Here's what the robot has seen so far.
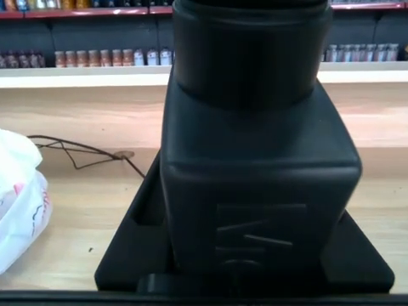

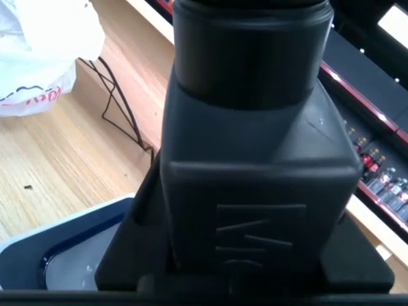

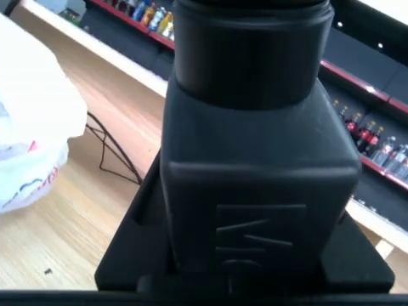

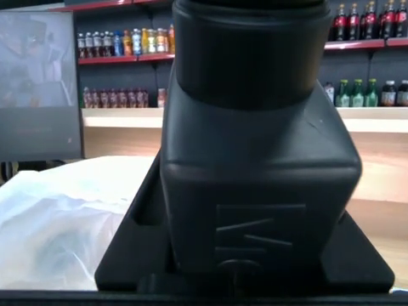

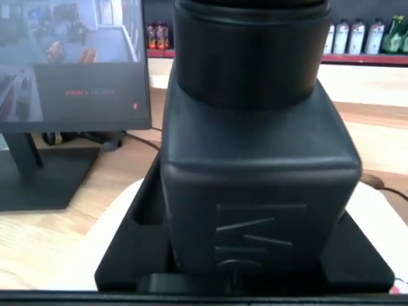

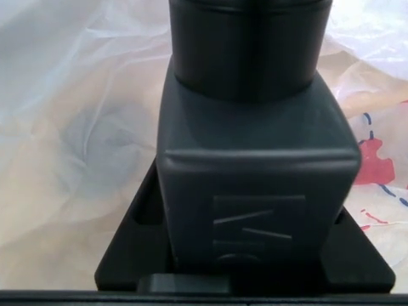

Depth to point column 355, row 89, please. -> 17.8 cm.
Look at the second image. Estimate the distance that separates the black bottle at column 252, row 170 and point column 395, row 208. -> 183.7 cm.
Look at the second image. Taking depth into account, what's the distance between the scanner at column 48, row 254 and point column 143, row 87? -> 45.6 cm.
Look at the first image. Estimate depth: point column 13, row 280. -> 29.9 cm.
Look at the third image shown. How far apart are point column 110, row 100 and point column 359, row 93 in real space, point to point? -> 154.8 cm.
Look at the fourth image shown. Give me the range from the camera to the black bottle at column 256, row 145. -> 5.4 cm.
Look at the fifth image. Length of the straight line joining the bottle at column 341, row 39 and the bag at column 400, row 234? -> 159.5 cm.
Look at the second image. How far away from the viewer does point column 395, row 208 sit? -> 151.9 cm.
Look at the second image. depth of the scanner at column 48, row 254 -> 10.6 cm.
